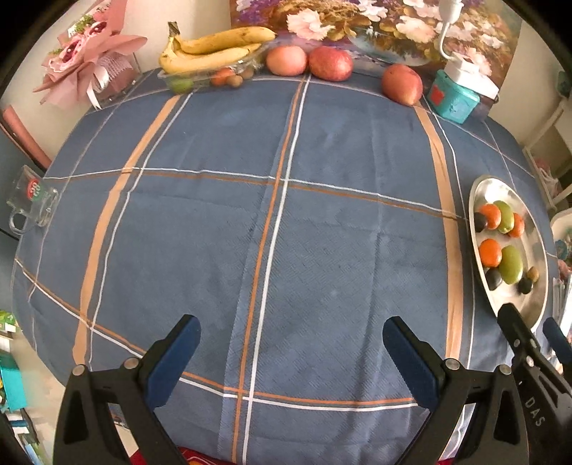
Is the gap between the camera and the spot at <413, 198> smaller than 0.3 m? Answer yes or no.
yes

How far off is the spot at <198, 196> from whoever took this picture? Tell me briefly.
Roughly 0.221 m.

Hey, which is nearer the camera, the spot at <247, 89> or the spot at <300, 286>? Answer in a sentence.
It looks like the spot at <300, 286> is nearer.

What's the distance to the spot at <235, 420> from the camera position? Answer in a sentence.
Its depth is about 0.150 m.

